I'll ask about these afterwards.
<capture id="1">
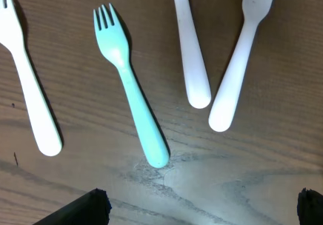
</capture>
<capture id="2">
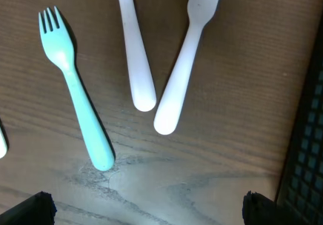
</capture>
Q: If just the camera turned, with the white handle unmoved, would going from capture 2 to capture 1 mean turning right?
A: no
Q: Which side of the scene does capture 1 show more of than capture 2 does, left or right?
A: left
